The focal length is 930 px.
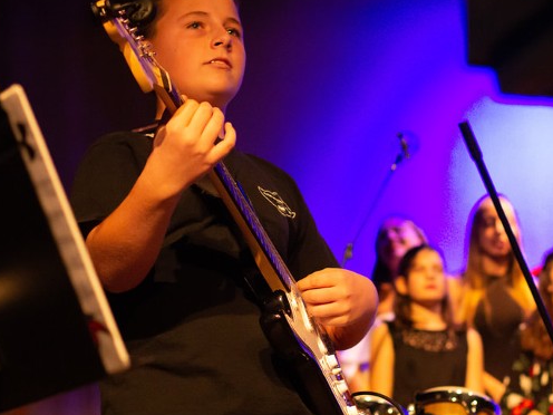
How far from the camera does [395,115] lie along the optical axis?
5.48 metres

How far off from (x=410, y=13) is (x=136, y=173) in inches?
162

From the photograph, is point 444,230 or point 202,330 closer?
point 202,330

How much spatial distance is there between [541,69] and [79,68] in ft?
9.66

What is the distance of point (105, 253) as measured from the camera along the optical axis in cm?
157

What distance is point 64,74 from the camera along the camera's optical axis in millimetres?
4204

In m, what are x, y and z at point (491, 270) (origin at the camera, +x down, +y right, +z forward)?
(0.35, 1.21, 5.20)

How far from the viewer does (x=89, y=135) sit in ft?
14.1

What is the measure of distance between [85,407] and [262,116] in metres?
1.84

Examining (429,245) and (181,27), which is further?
(429,245)

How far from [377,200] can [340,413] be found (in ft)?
12.1

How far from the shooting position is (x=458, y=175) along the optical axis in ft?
18.4

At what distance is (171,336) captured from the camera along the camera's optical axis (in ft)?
5.45

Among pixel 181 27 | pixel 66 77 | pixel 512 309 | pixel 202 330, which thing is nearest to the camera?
pixel 202 330

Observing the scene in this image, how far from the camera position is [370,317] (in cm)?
199

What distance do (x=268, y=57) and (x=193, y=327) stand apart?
360cm

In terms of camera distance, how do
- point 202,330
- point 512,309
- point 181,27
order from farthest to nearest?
point 512,309 > point 181,27 > point 202,330

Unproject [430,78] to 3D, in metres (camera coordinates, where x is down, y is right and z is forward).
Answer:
(-0.79, 0.94, 5.64)

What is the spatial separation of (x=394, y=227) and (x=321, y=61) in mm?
1037

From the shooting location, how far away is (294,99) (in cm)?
512

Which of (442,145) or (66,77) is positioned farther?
(442,145)

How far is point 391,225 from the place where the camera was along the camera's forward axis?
5.37 metres

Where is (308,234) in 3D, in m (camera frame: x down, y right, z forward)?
(0.06, 0.07, 2.13)
